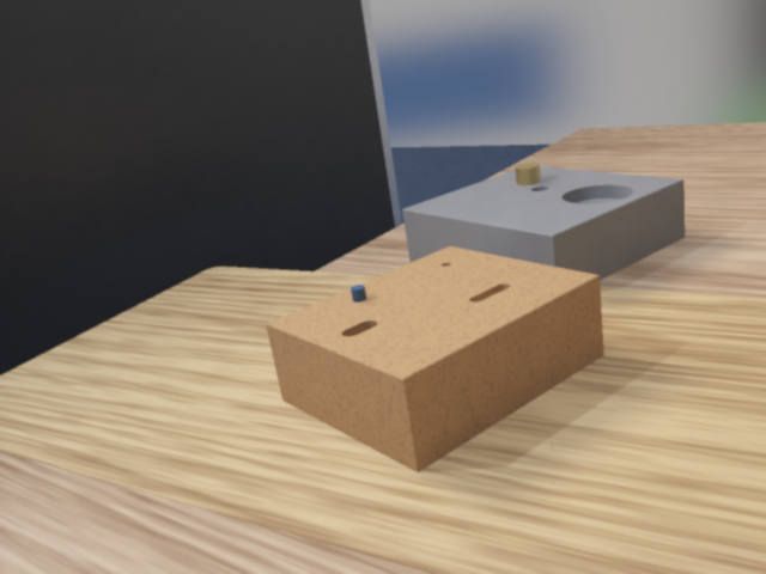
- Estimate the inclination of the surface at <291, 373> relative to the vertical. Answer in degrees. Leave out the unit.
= 0
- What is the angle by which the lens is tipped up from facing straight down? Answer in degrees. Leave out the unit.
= 70
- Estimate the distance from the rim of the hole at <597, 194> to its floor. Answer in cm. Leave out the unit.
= 1.0
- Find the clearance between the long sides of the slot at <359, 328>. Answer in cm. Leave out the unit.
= 1.0
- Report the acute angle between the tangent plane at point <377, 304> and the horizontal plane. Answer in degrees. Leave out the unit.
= 0
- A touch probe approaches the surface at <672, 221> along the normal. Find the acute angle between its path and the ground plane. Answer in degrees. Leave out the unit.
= 0
